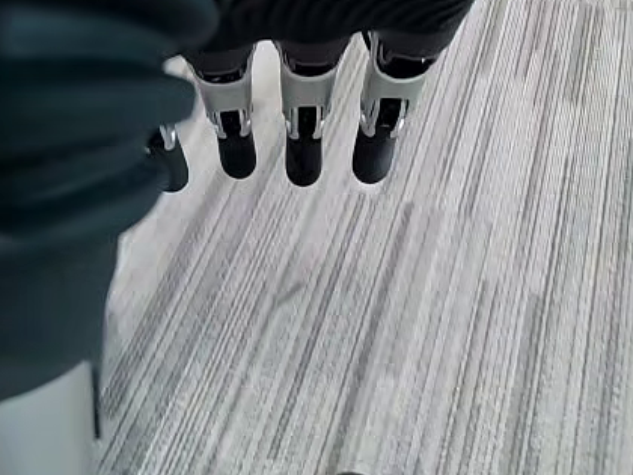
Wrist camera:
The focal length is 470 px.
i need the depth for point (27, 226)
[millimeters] It's 57 mm away.
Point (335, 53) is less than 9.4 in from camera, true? yes
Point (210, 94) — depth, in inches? Maybe 5.9 in.
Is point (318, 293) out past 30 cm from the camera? yes
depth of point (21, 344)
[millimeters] It's 67 mm away.
